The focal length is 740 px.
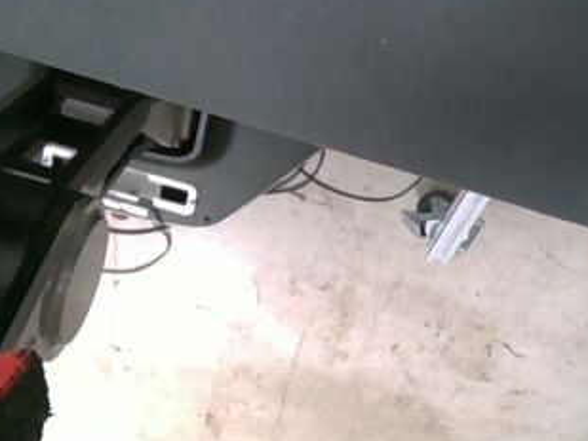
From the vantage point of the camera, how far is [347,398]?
5.876 feet

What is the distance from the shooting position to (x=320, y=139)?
0.707 ft

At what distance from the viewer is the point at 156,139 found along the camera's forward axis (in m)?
0.844

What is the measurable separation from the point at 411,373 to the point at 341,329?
0.692 feet

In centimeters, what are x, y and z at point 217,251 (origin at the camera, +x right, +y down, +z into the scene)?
(-15.4, 6.3, 152.2)

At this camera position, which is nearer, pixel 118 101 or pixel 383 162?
pixel 383 162

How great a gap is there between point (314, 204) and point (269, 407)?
2.291ft

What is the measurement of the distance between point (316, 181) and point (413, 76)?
1154 millimetres

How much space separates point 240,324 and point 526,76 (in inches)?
59.54

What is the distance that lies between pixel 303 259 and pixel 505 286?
1.343ft

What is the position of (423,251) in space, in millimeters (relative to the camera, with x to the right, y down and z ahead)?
(254, 61, 1431)

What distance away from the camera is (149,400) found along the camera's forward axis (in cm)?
192.8

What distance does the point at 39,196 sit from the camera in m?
0.517

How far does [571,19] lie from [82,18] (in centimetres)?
12.8

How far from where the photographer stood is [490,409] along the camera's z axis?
1.734 metres

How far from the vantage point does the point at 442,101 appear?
0.200 meters

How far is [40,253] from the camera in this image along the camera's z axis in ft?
1.596

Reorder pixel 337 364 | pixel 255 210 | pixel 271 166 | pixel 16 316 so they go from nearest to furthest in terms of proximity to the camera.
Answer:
pixel 16 316 → pixel 271 166 → pixel 255 210 → pixel 337 364

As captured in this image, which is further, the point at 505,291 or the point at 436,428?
the point at 436,428

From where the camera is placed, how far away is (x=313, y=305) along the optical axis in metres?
1.584

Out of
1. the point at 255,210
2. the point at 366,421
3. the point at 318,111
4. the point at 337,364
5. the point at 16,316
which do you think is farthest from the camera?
the point at 366,421

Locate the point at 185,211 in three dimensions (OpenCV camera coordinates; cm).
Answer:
(-14.9, -1.2, 103.3)

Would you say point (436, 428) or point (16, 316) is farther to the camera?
point (436, 428)
